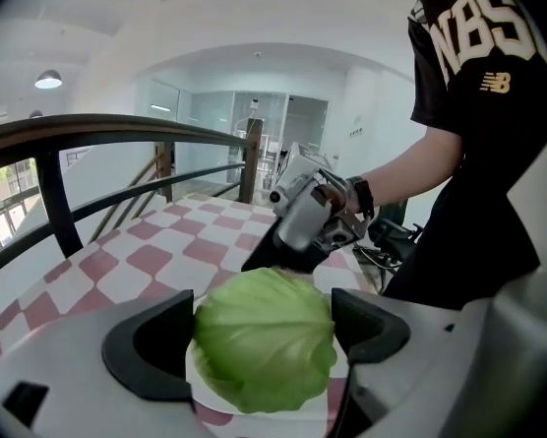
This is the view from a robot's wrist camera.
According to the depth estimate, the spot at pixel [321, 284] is 25.1 cm from the camera.
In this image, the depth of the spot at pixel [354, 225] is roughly 17.5 cm.
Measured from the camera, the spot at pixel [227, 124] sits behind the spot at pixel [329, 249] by 302.0 cm.
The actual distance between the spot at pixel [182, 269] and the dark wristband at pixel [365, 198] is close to 31.3 cm.
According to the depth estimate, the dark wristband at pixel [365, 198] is 20.4 cm from the camera.
